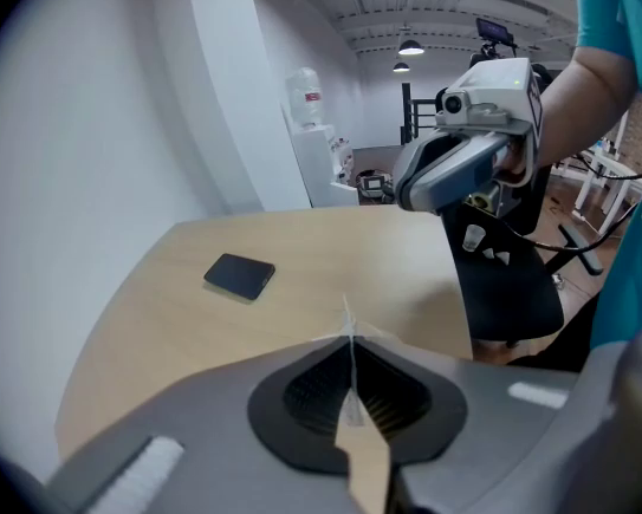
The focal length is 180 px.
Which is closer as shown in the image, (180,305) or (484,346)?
(180,305)

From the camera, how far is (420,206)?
4.44 inches

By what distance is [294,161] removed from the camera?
1134 mm

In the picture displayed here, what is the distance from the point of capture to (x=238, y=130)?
67.6 centimetres

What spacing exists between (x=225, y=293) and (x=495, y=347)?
1058mm

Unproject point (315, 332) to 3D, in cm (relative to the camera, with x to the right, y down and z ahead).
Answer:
(-0.9, 9.7, 22.1)

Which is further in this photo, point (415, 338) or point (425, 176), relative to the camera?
point (415, 338)

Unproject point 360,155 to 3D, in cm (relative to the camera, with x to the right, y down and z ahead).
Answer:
(73.9, -202.4, 317.2)

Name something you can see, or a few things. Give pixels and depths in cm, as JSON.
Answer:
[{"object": "phone", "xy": [240, 277], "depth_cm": 31.6}]

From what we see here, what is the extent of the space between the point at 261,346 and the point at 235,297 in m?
0.111

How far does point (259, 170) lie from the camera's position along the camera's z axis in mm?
849

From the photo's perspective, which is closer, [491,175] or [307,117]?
[491,175]

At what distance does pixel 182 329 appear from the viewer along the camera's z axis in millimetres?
274

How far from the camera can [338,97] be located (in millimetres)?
2471

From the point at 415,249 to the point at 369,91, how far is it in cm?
454.0

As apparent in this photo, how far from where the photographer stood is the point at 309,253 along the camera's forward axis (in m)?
0.327

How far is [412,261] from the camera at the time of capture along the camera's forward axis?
25.4 centimetres

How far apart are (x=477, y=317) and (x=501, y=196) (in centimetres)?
45.7
